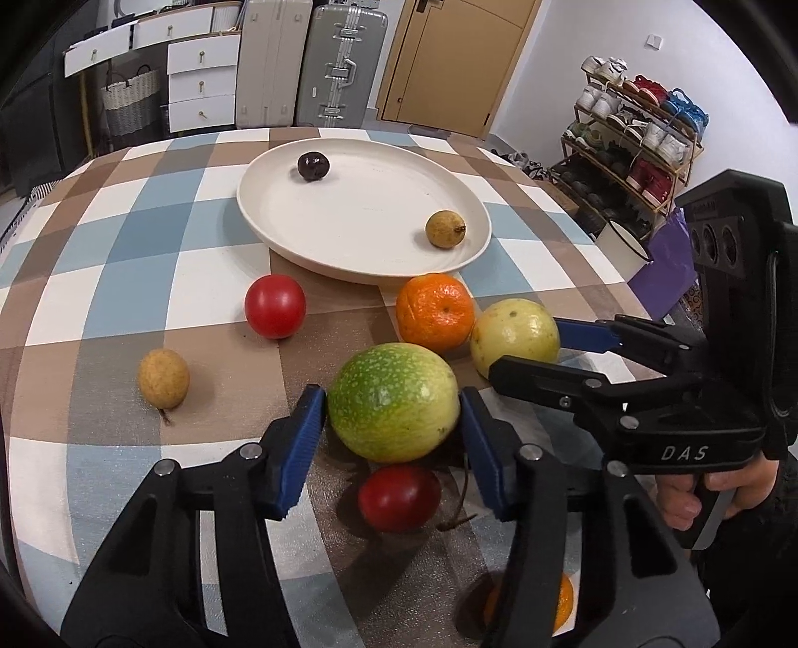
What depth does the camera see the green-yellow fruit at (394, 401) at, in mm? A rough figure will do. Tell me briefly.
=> 97 millimeters, roughly.
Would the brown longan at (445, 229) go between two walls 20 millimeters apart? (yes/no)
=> No
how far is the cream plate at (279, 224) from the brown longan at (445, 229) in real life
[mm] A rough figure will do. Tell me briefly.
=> 117 millimeters or so.
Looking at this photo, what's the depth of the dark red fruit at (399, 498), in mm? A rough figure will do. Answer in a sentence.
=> I'd say 92 millimeters.
